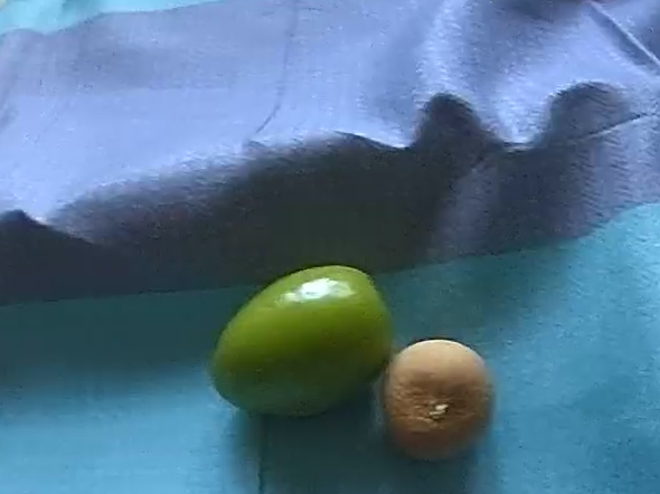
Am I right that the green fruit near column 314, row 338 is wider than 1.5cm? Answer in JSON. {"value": true}
